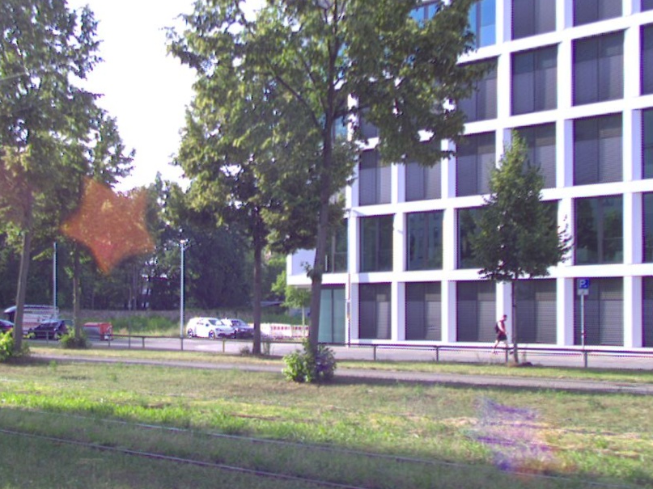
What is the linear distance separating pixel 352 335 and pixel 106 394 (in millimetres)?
29265

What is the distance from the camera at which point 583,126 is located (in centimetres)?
3763

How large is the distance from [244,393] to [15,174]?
28.9 feet

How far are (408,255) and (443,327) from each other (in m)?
4.21

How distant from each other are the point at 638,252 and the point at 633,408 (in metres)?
25.1

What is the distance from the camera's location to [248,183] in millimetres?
28581

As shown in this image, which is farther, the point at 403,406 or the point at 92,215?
the point at 92,215

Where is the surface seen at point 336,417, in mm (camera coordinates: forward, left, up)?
(10959, -110, -2285)

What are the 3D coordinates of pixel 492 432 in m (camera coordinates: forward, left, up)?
(9.91, -1.94, -2.19)

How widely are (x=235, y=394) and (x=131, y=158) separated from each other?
23998 millimetres

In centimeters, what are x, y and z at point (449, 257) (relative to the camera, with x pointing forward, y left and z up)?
(4017, -574, -64)

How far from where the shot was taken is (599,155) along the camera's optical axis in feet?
122

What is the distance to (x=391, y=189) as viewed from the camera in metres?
42.1

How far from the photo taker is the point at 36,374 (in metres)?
19.3

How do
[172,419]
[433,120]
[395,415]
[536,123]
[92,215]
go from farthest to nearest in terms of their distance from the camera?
1. [536,123]
2. [92,215]
3. [433,120]
4. [395,415]
5. [172,419]

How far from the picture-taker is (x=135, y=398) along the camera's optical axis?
13.6m

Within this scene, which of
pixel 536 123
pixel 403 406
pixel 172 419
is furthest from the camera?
pixel 536 123

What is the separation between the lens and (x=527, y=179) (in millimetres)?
25519

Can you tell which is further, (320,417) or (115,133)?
(115,133)

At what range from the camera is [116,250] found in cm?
3563

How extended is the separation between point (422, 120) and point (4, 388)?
9728 millimetres

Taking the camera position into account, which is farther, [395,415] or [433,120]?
[433,120]

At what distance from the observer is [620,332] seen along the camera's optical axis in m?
36.1
